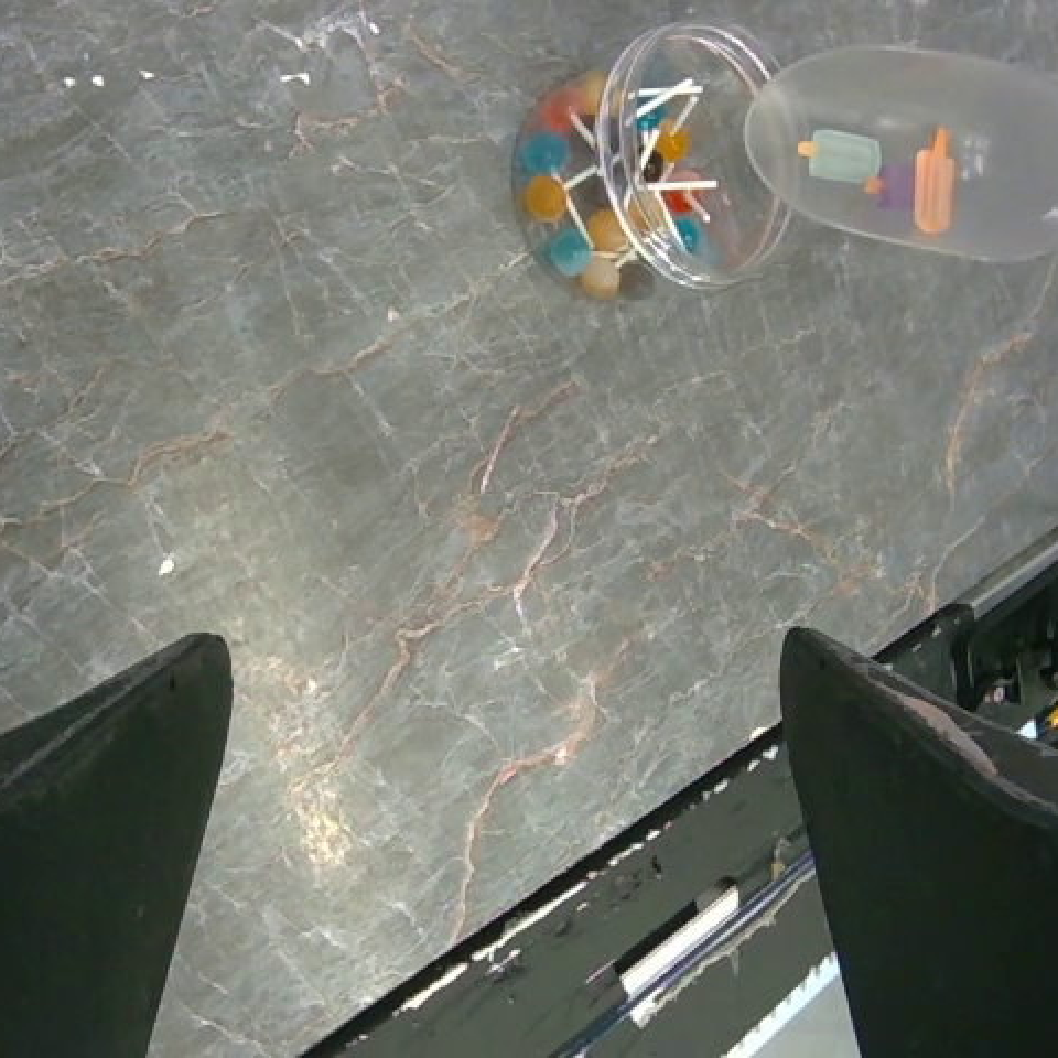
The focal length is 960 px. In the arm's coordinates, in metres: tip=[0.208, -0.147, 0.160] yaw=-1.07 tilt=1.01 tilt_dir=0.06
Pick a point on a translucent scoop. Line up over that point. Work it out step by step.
Translucent scoop: at (929, 148)
Going straight down, the gripper lands at: (210, 597)
Offset right in the picture: about 0.198 m
Offset up in the picture: about 0.139 m
Picture right, in the arm's axes = (cos(yaw), sin(yaw)) = (cos(-1.07), sin(-1.07)) = (0.480, -0.877)
Picture up, in the arm's axes = (-sin(yaw), cos(yaw)) = (0.877, 0.480)
Move = offset right * picture right + offset up * picture up = 0.198 * (0.480, -0.877) + 0.139 * (0.877, 0.480) = (0.217, -0.107) m
New position = tip + move = (0.208, -0.147) + (0.217, -0.107) = (0.425, -0.254) m
Length of the move = sqrt(0.217^2 + (-0.107)^2) = 0.242 m
Lined up before moving (within 0.02 m)? 0.242 >= 0.02, so no
